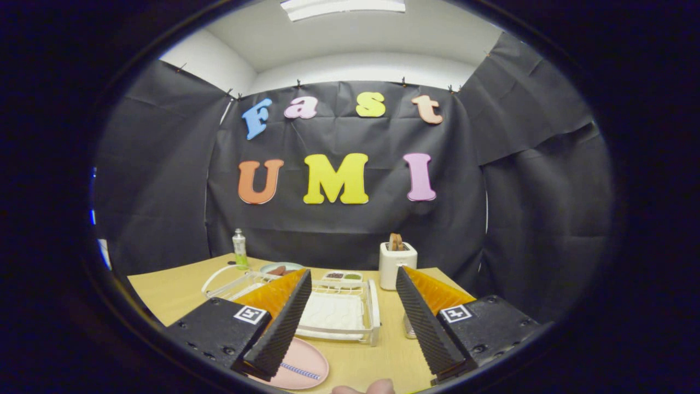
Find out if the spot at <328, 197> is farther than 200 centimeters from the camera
No
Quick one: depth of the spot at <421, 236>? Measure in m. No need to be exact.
0.88 meters
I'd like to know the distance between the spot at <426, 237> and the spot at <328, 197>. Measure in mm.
578 millimeters
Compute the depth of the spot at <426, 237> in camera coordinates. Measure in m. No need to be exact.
0.88 meters
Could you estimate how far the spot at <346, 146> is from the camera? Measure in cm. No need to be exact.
93 centimeters
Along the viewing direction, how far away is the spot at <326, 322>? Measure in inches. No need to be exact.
13 inches
